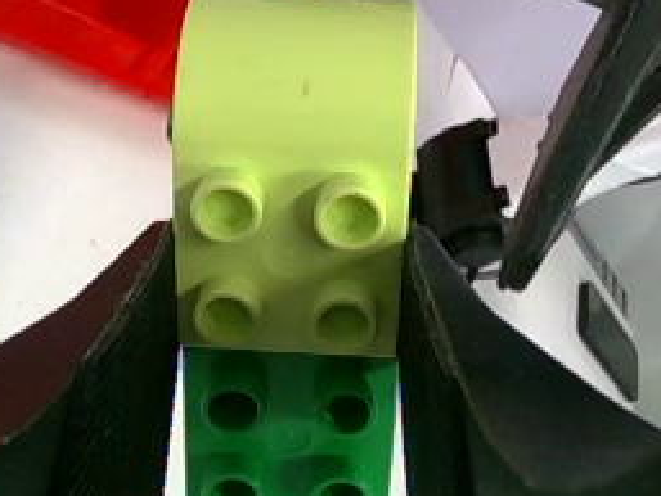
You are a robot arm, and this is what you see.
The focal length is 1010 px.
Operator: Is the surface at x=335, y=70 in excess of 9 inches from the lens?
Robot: No
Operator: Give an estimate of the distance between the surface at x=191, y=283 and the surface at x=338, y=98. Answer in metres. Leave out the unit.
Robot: 0.032
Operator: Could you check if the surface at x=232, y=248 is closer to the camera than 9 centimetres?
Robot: No
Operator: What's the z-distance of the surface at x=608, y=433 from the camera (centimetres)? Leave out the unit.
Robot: 8.0
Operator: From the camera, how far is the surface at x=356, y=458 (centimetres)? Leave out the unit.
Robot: 15.2
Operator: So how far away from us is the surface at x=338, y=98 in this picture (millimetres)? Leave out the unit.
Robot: 125
